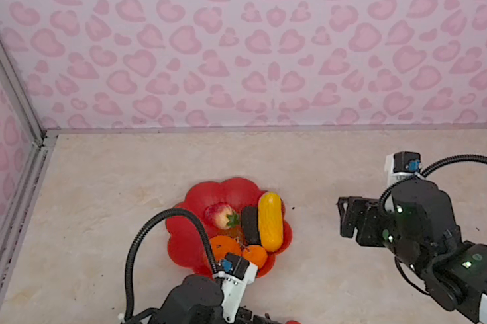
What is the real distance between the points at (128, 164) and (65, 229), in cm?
20.8
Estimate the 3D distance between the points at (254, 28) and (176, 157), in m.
0.36
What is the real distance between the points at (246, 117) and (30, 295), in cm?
63.2
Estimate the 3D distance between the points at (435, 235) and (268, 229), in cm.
42.2
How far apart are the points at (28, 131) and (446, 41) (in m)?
1.01
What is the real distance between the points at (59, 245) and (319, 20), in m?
0.72
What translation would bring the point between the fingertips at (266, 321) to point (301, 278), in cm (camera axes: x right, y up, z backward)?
7.5, 2.7, -19.0
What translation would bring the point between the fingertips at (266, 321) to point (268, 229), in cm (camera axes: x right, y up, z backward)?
1.1, 12.5, -18.9
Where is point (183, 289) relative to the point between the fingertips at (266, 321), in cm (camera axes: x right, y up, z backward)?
-10.9, 9.3, 18.0
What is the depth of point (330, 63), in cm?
112.6
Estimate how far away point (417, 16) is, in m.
1.04
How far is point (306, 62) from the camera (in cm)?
112.4
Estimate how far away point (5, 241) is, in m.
1.08
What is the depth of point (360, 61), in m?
1.12
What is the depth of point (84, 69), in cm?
113.2
